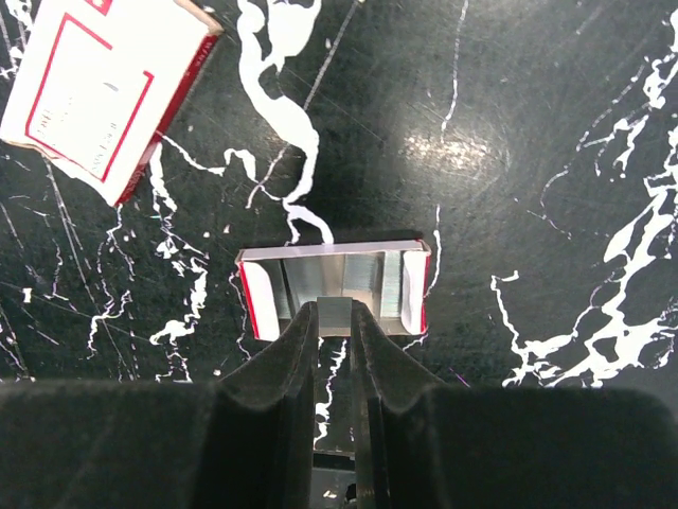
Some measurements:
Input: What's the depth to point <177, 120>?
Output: 13.5 cm
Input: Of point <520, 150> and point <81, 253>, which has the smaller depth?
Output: point <520, 150>
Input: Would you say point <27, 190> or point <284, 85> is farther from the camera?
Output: point <27, 190>
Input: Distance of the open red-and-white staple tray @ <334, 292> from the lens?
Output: 16.4 cm
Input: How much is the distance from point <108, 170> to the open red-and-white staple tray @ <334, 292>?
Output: 8.9 cm
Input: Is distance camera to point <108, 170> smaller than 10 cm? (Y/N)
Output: N
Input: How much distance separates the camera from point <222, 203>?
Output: 15.0 cm
